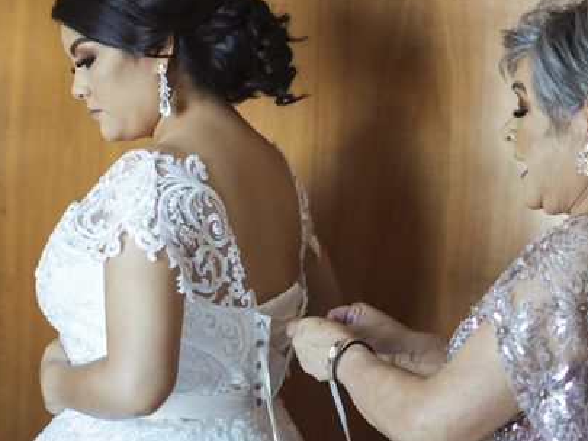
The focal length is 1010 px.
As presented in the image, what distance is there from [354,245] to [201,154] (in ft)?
2.83

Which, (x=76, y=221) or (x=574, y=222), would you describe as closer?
(x=574, y=222)

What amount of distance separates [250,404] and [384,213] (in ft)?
2.46

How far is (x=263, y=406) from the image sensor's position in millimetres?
1762

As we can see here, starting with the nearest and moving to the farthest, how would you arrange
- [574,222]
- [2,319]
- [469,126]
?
[574,222] < [469,126] < [2,319]

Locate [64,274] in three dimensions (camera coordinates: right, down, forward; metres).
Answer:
(-0.36, 0.09, 1.62)

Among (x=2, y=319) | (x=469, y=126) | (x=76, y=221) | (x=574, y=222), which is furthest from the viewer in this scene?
(x=2, y=319)

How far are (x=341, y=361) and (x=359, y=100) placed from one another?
983 millimetres

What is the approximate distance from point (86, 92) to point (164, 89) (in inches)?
5.9

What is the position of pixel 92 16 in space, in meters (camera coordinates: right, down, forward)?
(-0.33, -0.33, 1.65)

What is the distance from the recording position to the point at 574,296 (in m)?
1.25

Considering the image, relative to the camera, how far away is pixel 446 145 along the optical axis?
2.25 metres

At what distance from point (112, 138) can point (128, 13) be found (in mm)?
224

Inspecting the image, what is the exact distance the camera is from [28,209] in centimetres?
277

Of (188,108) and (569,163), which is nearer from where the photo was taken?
(569,163)

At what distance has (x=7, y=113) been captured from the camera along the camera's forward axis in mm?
2777

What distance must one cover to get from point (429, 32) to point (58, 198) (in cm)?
111

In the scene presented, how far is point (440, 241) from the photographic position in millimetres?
2275

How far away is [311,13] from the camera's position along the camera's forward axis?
2.39 metres

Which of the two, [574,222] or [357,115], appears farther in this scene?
[357,115]

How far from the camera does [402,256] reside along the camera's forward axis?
232 centimetres

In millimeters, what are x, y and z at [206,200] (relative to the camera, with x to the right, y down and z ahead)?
(-132, -30, 1537)

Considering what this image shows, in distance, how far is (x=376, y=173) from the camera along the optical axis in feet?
7.67
